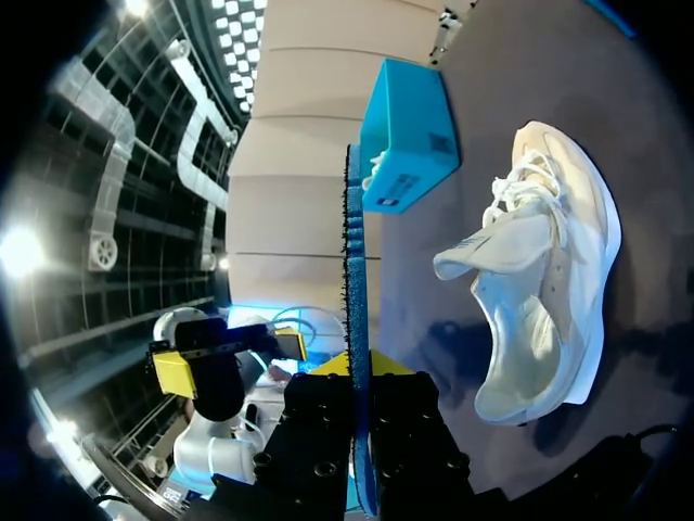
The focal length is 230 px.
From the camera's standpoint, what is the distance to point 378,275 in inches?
79.12

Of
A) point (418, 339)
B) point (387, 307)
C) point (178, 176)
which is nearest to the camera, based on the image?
point (418, 339)

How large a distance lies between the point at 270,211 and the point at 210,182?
203.53 inches

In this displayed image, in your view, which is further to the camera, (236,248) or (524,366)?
(236,248)

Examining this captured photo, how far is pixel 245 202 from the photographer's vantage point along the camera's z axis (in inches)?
67.17

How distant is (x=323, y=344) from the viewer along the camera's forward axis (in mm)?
2048

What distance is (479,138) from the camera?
302 mm

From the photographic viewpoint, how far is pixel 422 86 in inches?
14.65

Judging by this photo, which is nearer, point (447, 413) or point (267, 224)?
point (447, 413)

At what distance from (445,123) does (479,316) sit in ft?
1.212

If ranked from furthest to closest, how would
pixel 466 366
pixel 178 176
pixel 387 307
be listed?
pixel 178 176, pixel 387 307, pixel 466 366

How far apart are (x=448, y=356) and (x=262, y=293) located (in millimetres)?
1870

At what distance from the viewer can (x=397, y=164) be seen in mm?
397

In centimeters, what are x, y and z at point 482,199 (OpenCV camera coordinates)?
(19.1, -10.8, 31.8)

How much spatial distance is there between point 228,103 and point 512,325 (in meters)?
7.326

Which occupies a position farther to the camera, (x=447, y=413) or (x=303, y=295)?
(x=303, y=295)

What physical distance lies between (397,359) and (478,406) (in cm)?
57.2

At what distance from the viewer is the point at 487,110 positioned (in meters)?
0.266

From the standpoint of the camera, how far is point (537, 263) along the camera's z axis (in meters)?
0.109

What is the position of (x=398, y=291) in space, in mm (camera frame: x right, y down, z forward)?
(115, 77, 713)

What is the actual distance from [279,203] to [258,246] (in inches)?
16.31

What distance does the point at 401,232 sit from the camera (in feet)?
2.284

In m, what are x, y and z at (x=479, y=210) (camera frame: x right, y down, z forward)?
(0.189, -0.092, 0.325)
